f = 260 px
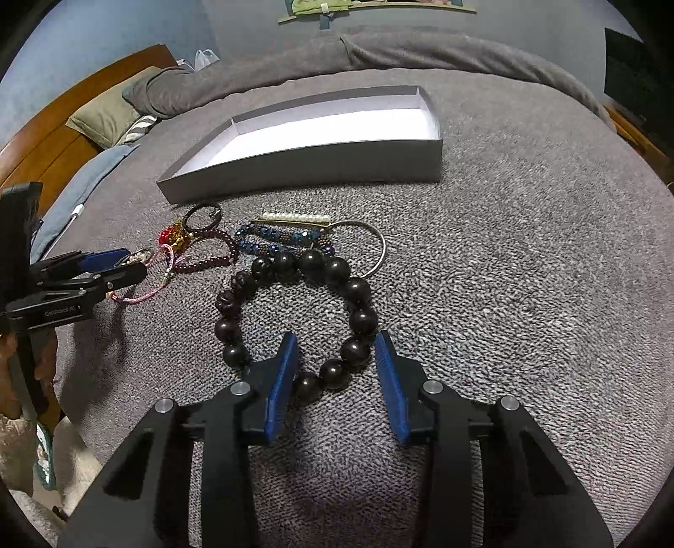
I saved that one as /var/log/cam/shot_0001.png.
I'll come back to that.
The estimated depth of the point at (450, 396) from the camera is 7.1 cm.
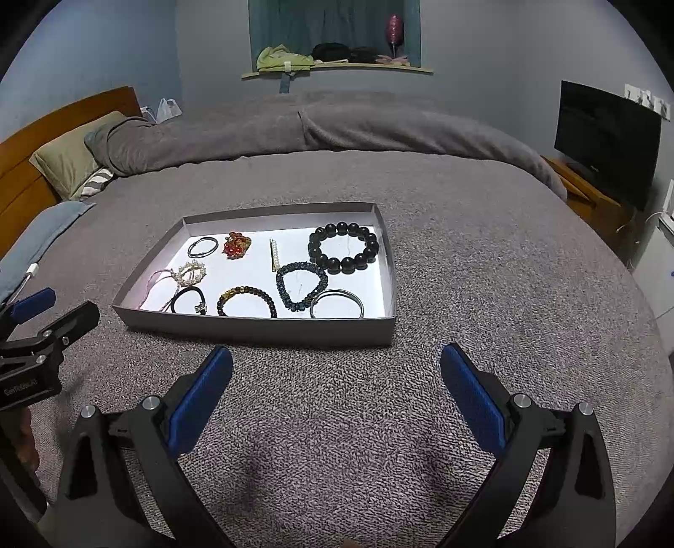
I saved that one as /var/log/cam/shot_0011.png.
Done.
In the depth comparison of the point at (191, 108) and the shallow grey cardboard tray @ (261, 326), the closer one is the shallow grey cardboard tray @ (261, 326).
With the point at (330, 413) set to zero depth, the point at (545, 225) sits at 16.9 cm.
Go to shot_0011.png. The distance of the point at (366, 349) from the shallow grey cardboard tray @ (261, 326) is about 8.5 cm.
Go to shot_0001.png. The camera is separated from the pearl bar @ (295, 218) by 17.8 cm.
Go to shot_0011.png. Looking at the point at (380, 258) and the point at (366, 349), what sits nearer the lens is the point at (366, 349).
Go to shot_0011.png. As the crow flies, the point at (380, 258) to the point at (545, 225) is 32.7 cm.
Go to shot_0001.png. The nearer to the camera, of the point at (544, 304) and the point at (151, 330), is the point at (544, 304).
